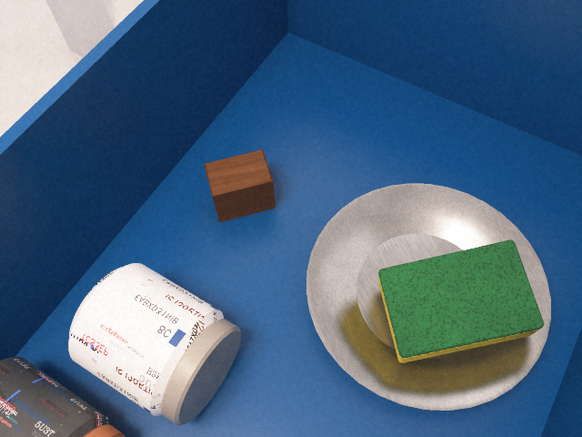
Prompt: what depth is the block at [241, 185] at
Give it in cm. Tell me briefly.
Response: Roughly 47.1 cm from the viewpoint.

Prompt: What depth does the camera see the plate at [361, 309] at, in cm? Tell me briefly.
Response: Roughly 46.2 cm from the viewpoint.

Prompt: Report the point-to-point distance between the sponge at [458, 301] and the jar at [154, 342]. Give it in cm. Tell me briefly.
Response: 21.7 cm

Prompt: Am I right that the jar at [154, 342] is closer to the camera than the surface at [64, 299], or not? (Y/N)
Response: Y

